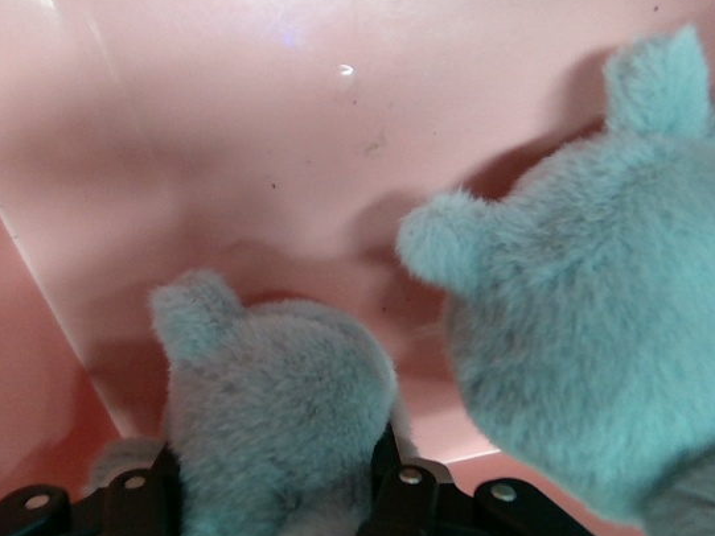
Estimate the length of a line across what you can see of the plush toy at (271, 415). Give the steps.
True size: about 6.1 cm
Edge pixels: (166, 425), (399, 403)
Apparent size = sqrt((399 - 166)^2 + (425 - 403)^2) = 234 px
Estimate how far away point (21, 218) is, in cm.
15.3
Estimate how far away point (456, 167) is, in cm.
15.0
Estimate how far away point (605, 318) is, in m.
0.103
